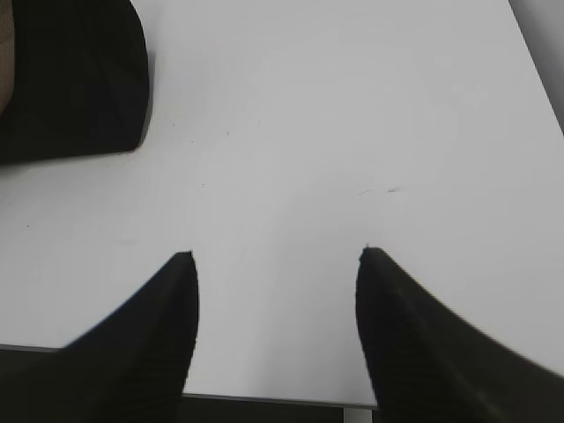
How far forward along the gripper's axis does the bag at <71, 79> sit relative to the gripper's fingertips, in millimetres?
Roughly 285mm.
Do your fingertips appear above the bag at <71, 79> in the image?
No.
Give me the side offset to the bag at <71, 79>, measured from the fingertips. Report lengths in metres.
0.172m left, roughly.
